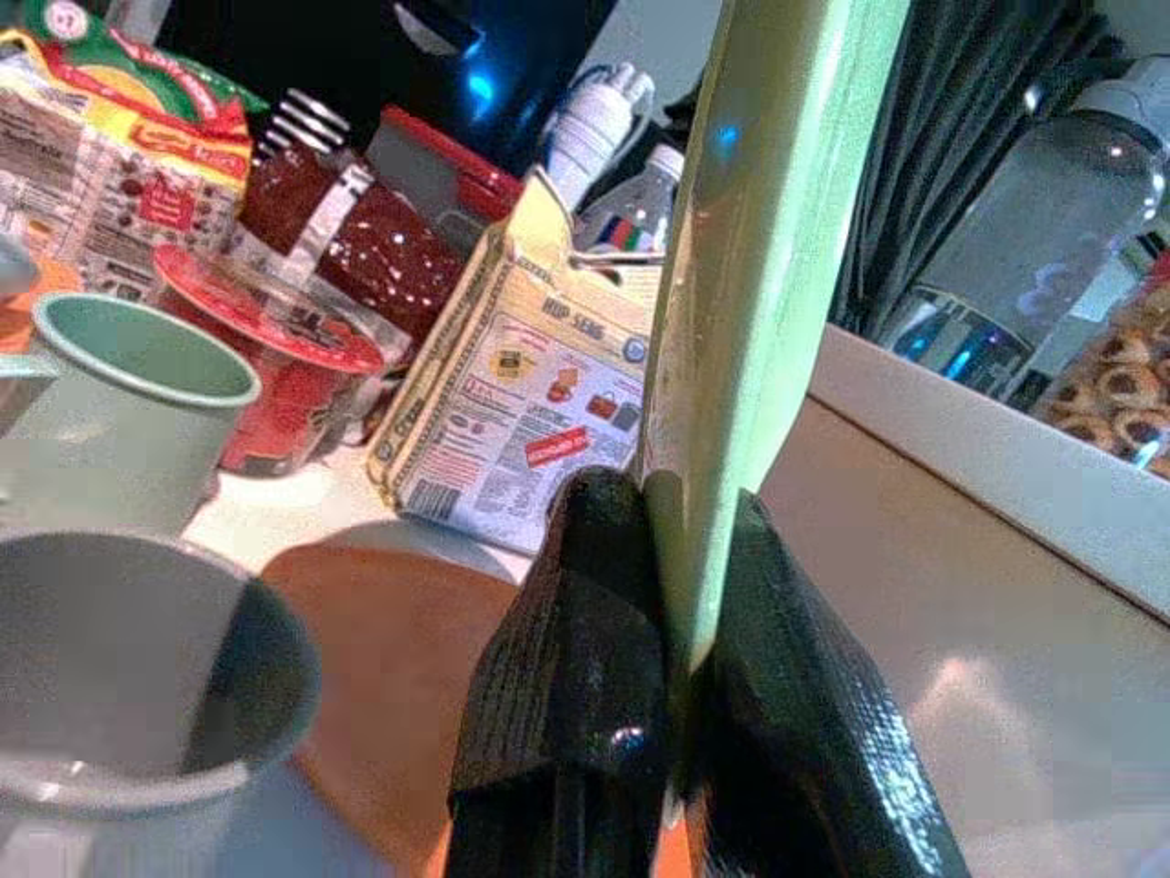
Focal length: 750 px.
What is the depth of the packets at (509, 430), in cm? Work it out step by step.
Physical size: about 18.5 cm
Edges: (456, 528), (597, 270)
Size in the image = sqrt((597 - 456)^2 + (528 - 270)^2) = 294 px
Distance from the camera = focal length * physical size / size in the image = 750 * 18.5 / 294 = 47.2 cm
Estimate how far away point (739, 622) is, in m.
0.064
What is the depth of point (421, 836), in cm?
24.8
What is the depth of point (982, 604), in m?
0.297
